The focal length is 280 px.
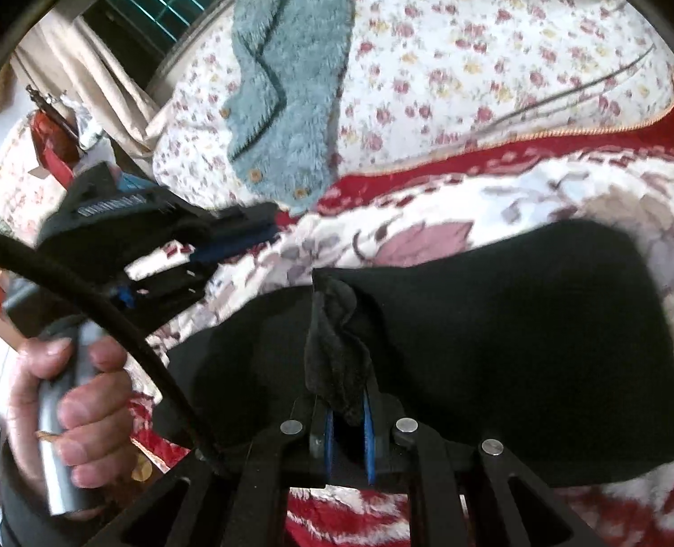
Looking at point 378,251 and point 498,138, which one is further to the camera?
point 498,138

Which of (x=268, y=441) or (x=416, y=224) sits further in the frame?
(x=416, y=224)

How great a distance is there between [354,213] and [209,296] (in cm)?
30.1

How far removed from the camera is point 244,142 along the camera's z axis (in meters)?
0.504

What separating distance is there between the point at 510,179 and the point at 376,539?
32.7 centimetres

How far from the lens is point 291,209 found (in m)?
0.523

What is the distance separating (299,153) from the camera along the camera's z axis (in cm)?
45.4

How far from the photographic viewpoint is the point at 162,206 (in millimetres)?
111

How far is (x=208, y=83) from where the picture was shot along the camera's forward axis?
503mm

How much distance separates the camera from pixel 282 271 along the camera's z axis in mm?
300

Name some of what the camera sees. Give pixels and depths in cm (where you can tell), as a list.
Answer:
- black pants (495, 324)
- black cable (114, 316)
- grey-blue fluffy garment (290, 101): 43.7 cm

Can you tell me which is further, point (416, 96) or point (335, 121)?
point (335, 121)

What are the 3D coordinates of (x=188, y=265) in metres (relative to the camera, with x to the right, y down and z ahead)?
(-0.102, -0.008, 0.171)

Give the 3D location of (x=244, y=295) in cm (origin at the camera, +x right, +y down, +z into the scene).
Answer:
(-12.5, 2.8, 35.8)

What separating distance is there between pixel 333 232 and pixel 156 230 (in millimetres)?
235

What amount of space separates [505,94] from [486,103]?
0.038 m

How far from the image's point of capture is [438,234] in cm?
22.8

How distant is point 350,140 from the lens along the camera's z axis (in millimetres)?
435
